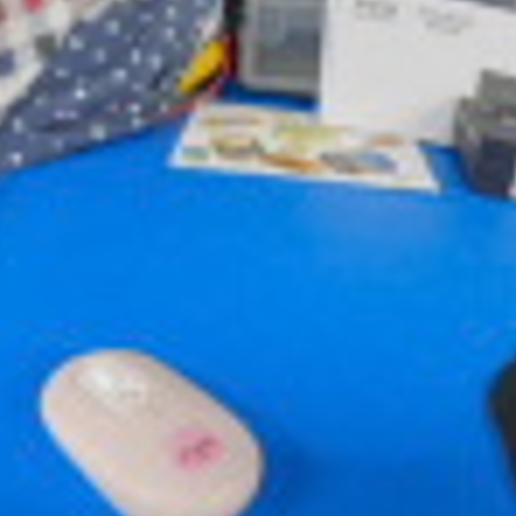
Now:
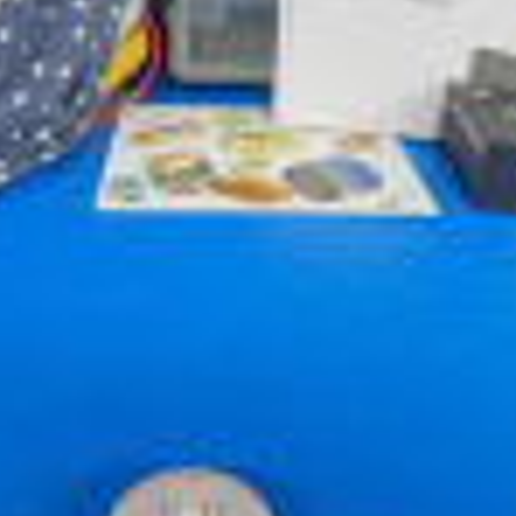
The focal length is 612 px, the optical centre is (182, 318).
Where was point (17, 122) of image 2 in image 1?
[115, 94]
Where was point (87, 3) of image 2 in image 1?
[176, 11]
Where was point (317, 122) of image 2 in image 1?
[350, 123]
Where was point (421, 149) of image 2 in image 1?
[437, 153]
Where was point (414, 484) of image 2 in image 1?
[385, 344]
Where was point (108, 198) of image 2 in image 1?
[180, 157]
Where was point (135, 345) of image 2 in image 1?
[189, 243]
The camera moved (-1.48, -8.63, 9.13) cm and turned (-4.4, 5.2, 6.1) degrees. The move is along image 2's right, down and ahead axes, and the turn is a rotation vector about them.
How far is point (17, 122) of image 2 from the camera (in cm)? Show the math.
Match in image 1: (115, 94)
Lens distortion: too large to triangulate
Estimated depth ≈ 35.8 cm
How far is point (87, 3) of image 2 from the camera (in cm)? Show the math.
Match in image 1: (176, 11)
Lens distortion: too large to triangulate
Estimated depth ≈ 36.3 cm
